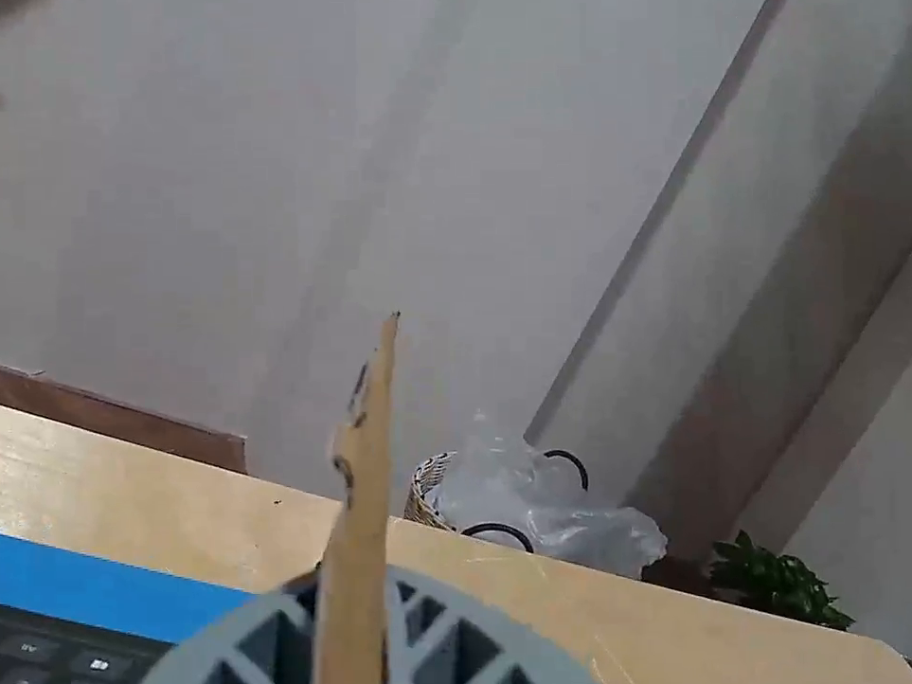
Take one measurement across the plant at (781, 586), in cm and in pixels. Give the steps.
Physical size ≈ 34.3 cm
Opposite edges: (713, 553), (851, 621)
Size in the image = sqrt((851 - 713)^2 + (621 - 553)^2) = 154 px
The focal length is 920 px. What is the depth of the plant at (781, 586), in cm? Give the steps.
Distance = focal length * physical size / size in the image = 920 * 34.3 / 154 = 204.9 cm
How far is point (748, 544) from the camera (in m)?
2.089
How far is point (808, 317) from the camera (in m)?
2.170
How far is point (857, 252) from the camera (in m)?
2.115
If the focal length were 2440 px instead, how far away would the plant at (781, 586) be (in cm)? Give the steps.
Distance = focal length * physical size / size in the image = 2440 * 34.3 / 154 = 543.5 cm
